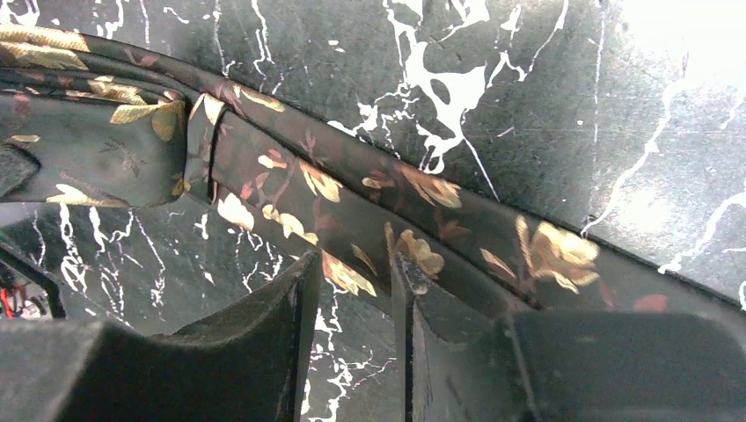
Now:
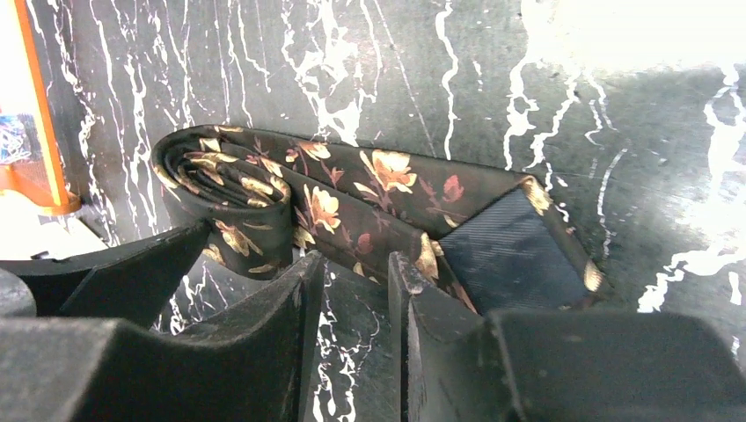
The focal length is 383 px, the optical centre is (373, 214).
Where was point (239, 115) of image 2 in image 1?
[243, 16]
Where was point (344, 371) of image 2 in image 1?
[334, 381]
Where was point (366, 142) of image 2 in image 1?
[480, 135]
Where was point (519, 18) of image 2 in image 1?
out of view
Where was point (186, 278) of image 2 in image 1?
[96, 218]
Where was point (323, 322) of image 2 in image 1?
[320, 327]
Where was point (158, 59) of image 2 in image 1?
out of view
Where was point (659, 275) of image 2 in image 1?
out of view
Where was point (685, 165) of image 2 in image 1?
out of view
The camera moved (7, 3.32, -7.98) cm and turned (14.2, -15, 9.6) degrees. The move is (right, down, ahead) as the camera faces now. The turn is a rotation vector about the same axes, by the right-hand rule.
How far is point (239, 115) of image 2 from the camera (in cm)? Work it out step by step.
Match in image 1: (243, 16)
Lens distortion: small
Corrected for the turn = (243, 16) rotated by (-14.2, 15, -9.6) degrees = (335, 145)
Disparity in x = 335 - 239 = 96 px
Pixels from centre = 335 - 373 = -38 px
Depth = (focal length * move right - pixels from centre * move ahead) / disparity = (383 * 7 - (-38) * (-7.98)) / 96 = (2681 - 303.24) / 96 = 2377.76 / 96 = 24.8 cm
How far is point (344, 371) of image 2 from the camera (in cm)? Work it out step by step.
Match in image 1: (334, 381)
Lens distortion: small
Corrected for the turn = (334, 381) rotated by (-14.2, 15, -9.6) degrees = (480, 511)
Disparity in y = 511 - 371 = 140 px
Pixels from centre = 511 - 214 = 297 px
Depth = (focal length * move down - pixels from centre * move ahead) / disparity = (383 * 3.32 - 297 * (-7.98)) / 140 = (1271.56 - (-2370.06)) / 140 = 3641.62 / 140 = 26.0 cm
